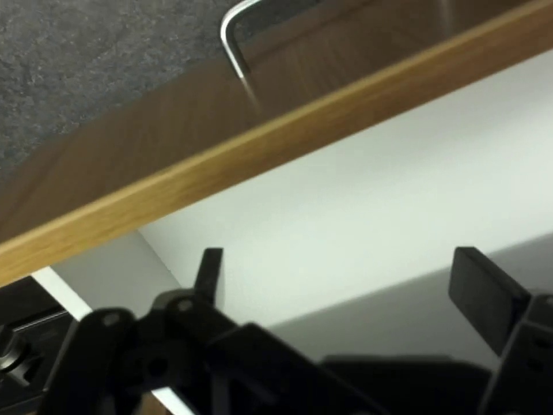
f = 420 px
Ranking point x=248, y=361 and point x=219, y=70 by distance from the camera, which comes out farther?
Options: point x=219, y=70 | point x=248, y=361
point x=219, y=70
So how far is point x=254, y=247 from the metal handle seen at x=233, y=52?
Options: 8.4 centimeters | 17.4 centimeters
17.4 centimeters
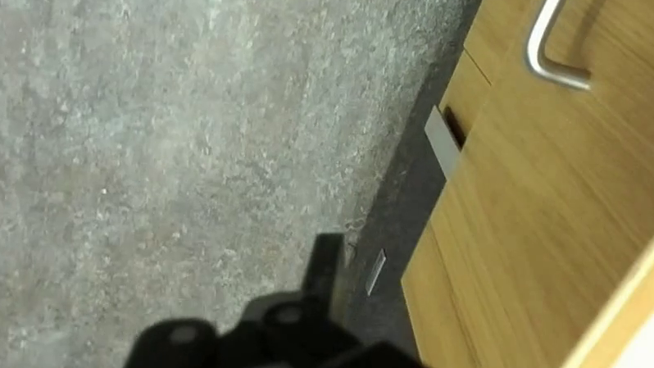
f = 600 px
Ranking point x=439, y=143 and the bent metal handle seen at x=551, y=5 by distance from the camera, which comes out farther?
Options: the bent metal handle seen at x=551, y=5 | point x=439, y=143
point x=439, y=143
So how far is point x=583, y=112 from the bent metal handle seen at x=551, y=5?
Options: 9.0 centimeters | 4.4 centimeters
4.4 centimeters
